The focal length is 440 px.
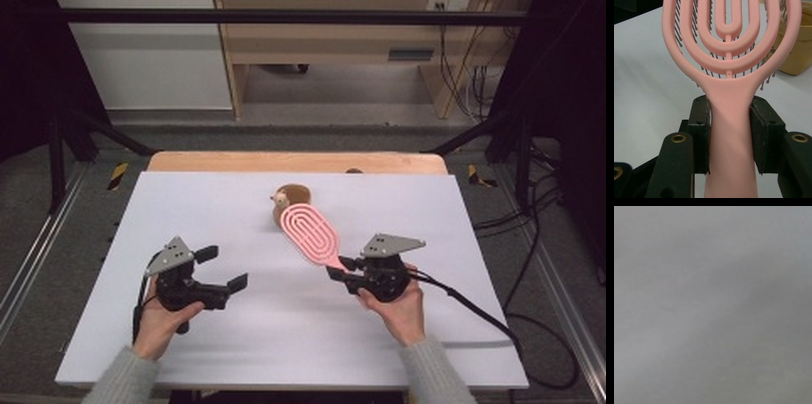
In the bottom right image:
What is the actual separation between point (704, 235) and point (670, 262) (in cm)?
6.4

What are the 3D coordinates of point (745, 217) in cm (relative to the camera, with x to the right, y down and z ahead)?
(3.1, -8.8, 45.7)

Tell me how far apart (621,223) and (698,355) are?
159 millimetres

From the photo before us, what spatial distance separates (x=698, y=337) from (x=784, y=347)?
0.060m

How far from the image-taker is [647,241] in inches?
14.39

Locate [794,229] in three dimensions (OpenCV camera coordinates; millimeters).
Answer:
(79, -76, 465)

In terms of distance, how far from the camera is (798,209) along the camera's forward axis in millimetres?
510

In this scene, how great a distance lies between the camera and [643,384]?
0.805 ft

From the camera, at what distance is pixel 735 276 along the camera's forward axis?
364mm

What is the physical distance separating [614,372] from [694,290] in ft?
0.348

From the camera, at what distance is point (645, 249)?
0.355m

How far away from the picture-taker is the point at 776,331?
1.057 ft

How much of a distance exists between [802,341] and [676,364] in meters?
0.100

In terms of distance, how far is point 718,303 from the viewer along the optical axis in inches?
12.89

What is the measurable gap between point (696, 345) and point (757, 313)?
0.067 m

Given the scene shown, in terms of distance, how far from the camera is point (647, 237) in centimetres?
36.9

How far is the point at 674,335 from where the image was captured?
284 mm

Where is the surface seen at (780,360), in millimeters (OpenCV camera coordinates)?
(42, 36, 300)
